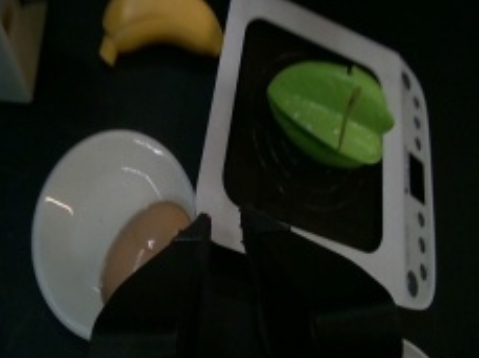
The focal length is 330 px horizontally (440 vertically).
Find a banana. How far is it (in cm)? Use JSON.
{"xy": [149, 11], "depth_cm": 22.4}
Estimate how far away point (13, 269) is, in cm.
19.0
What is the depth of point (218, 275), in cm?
21.6
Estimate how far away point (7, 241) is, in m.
0.19
